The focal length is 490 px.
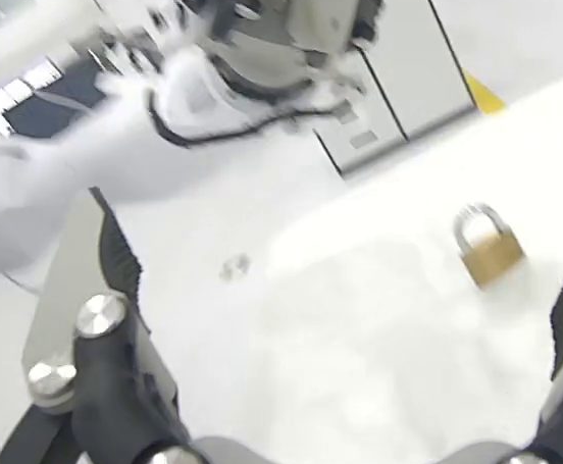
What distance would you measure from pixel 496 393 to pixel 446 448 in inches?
1.76

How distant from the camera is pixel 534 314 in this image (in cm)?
32.3

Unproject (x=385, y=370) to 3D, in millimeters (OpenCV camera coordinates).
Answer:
(79, 101, 370)

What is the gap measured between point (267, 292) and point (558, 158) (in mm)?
333

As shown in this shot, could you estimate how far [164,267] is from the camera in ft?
10.359

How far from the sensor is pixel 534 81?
7.006 ft

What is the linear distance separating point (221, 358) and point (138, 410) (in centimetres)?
199.1

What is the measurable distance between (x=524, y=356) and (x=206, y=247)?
2767 millimetres

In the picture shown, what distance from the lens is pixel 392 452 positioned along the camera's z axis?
314 mm

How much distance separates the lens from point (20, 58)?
599.5 cm

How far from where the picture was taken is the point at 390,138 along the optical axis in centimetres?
235.3

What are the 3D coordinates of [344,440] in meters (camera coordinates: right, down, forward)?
(0.045, 0.138, 0.345)

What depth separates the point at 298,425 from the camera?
0.381 m

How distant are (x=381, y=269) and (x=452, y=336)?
0.124 meters

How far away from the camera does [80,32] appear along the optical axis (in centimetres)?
624.4

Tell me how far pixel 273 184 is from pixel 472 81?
4.533 feet

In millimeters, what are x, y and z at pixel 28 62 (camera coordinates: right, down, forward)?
(-3108, -2083, 6037)

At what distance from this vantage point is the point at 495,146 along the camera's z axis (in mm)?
521

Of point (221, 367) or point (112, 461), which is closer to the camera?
point (112, 461)
